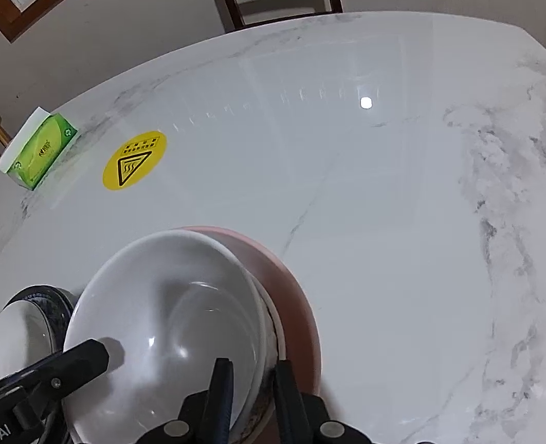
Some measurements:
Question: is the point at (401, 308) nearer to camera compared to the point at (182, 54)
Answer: yes

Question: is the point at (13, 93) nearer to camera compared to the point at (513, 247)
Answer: no

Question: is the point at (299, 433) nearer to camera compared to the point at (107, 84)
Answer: yes

